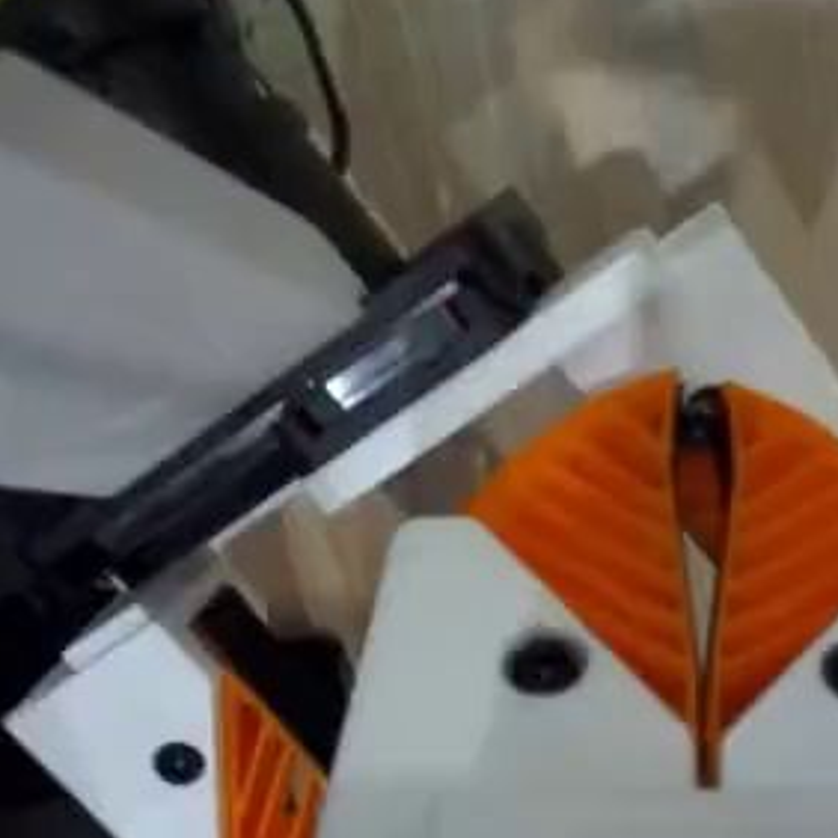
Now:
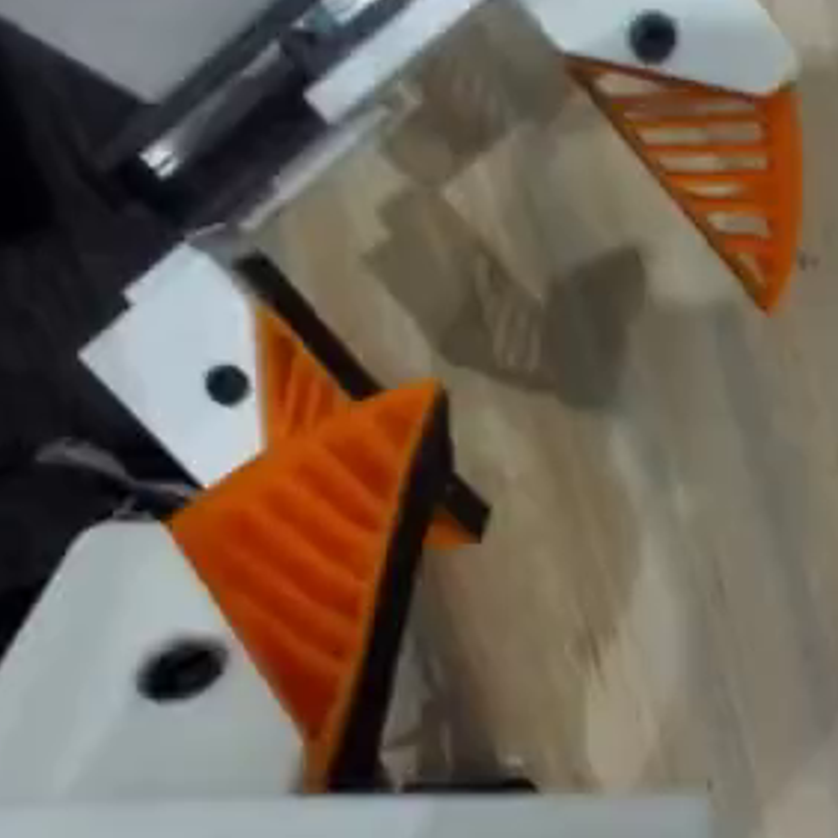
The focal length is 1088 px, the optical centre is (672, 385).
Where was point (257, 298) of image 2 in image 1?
[217, 663]
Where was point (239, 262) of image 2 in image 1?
[198, 616]
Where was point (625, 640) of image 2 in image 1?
out of view
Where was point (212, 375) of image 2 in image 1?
[163, 754]
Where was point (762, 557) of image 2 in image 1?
hidden
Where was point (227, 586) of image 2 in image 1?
on the gripper
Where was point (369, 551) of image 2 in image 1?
on the gripper
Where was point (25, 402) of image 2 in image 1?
out of view
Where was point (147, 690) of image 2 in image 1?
on the gripper
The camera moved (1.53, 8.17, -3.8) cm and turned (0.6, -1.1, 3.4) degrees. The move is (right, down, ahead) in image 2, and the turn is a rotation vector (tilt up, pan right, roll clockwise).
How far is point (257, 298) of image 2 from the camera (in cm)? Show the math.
In image 1: (217, 663)
Lens distortion: small
With the camera's turn undone = (217, 663) rotated by (-0.6, 1.1, -3.4) degrees = (258, 699)
Disparity in y = 699 - 298 = 401 px
Pixels from centre = 699 - 385 = 314 px
Depth = (focal length * move down - pixels from centre * move ahead) / disparity = (1088 * 8.17 - 314 * (-3.8)) / 401 = (8888.96 - (-1193.2)) / 401 = 10082.16 / 401 = 25.1 cm
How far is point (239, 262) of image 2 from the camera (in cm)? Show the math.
In image 1: (198, 616)
Lens distortion: small
With the camera's turn undone = (198, 616) rotated by (-0.6, 1.1, -3.4) degrees = (236, 653)
Disparity in y = 653 - 262 = 391 px
Pixels from centre = 653 - 385 = 268 px
Depth = (focal length * move down - pixels from centre * move ahead) / disparity = (1088 * 8.17 - 268 * (-3.8)) / 391 = (8888.96 - (-1018.4)) / 391 = 9907.36 / 391 = 25.3 cm
